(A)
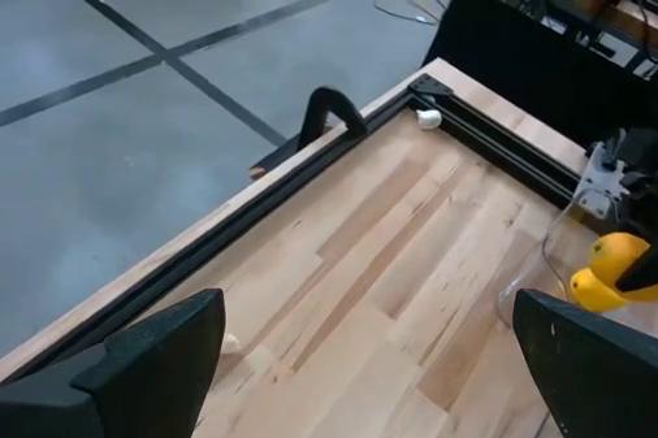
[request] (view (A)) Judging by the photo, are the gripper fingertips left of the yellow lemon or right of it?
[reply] left
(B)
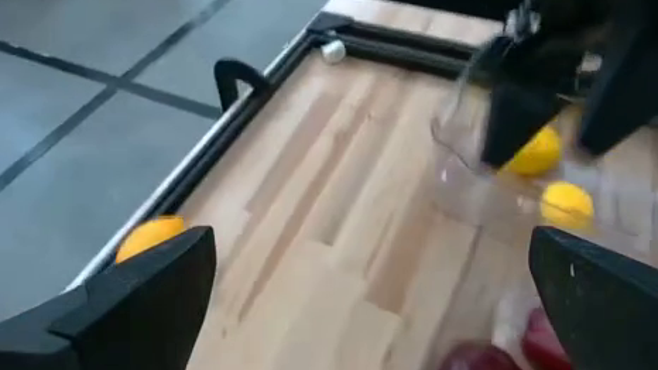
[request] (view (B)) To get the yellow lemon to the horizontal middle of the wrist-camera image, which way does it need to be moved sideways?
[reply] right
